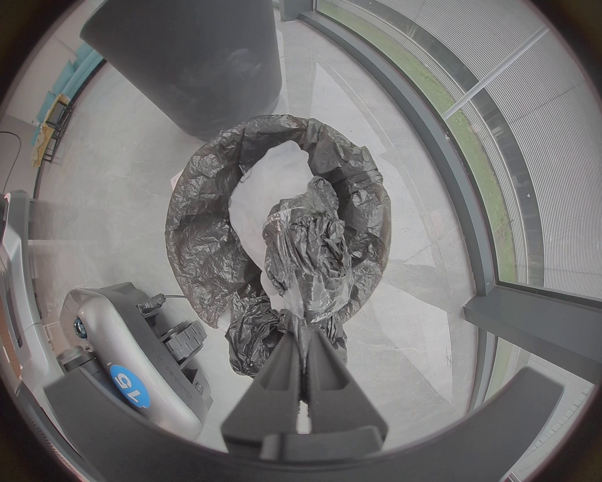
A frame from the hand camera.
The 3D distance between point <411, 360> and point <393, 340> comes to 5 inches.
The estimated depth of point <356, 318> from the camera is 15 inches.
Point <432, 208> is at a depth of 14 inches.
